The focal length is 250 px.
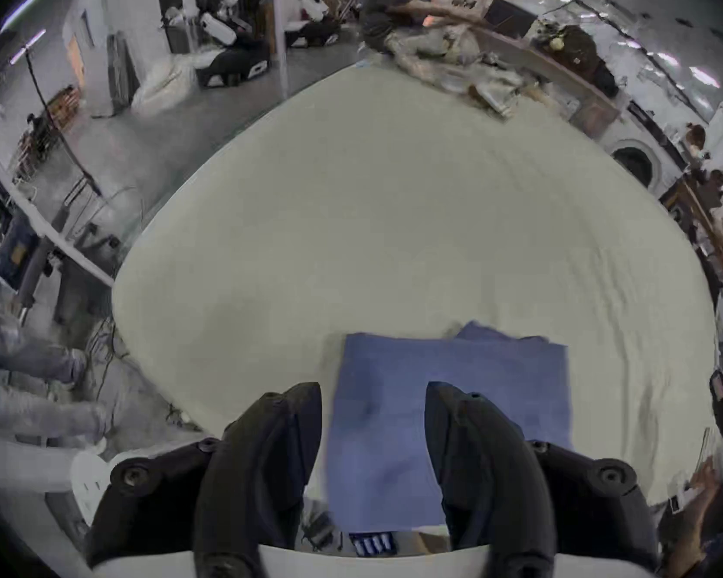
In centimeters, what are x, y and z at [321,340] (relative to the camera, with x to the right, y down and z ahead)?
(-3.6, 4.6, 21.7)

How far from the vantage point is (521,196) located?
12.22 inches

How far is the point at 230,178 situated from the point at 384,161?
0.211m

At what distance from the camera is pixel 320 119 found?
337 millimetres

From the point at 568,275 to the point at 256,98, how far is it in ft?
6.969

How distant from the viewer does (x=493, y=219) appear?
0.936 ft

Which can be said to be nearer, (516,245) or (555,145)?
(516,245)

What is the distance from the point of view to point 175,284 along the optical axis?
0.726 feet

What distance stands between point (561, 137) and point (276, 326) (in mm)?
820

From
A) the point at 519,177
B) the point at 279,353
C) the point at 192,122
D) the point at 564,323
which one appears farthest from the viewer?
the point at 192,122

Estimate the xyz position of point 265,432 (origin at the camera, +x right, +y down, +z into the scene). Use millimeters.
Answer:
(-31, 46, 67)

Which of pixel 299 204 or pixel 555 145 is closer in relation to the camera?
pixel 299 204

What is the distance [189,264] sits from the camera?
23.1 centimetres

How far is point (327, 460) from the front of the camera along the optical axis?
173 millimetres

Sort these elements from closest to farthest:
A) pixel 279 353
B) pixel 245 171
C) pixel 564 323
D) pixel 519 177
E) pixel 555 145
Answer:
pixel 279 353 → pixel 564 323 → pixel 245 171 → pixel 519 177 → pixel 555 145

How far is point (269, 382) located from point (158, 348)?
0.129m

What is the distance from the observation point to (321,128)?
328mm

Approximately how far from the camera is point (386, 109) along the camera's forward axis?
0.364 m

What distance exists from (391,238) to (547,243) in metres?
0.233

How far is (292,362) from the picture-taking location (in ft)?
0.680

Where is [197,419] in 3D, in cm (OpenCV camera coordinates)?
(-15.2, 12.2, 17.6)

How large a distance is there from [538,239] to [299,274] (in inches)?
12.40

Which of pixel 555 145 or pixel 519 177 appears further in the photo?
pixel 555 145
